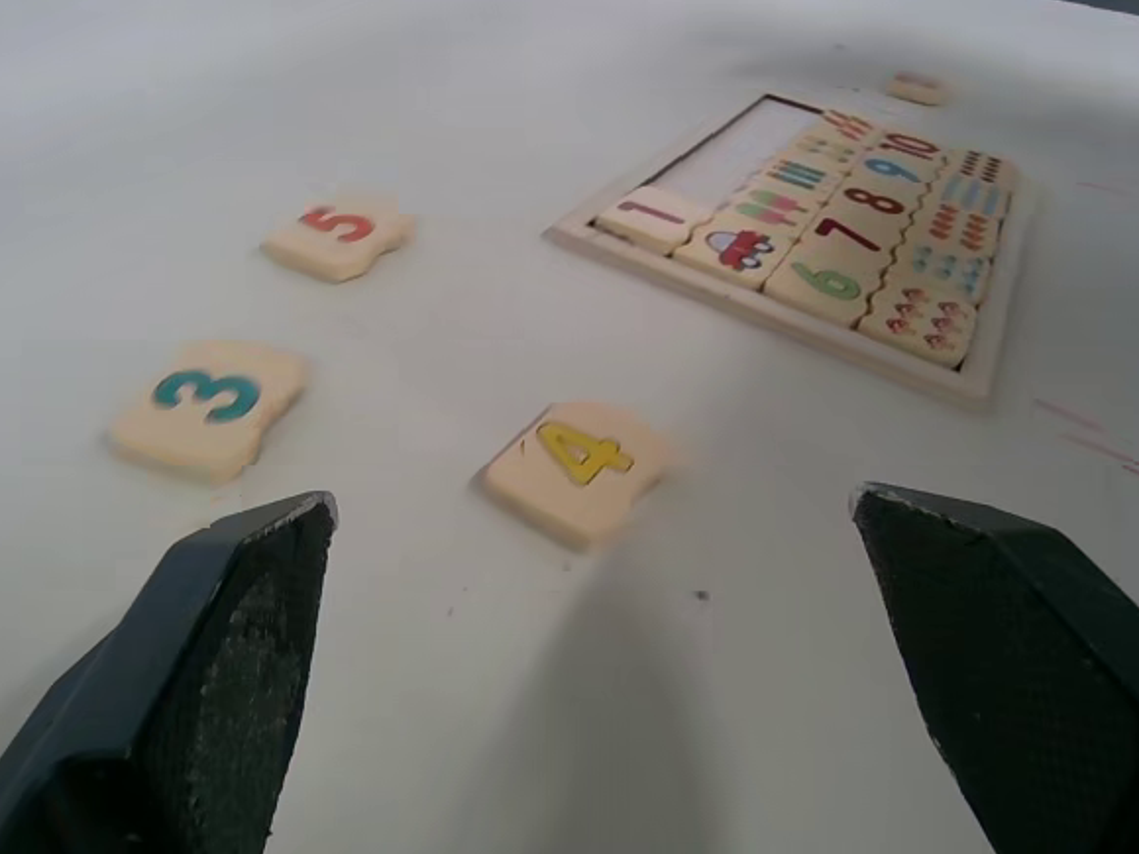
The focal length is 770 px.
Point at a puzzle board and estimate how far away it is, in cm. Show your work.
Pixel: (863, 238)
Opposite edges: (654, 158), (1012, 292)
Apparent size = √((1012 − 654)² + (292 − 158)²) = 382 px
Real size ≈ 12.7 cm
Depth = focal length × real size ÷ apparent size = 770 × 12.7 ÷ 382 = 25.6 cm
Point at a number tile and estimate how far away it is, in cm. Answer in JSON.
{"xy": [338, 238], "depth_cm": 21.0}
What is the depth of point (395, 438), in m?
0.16
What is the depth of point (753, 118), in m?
0.33
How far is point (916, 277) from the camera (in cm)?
23.6
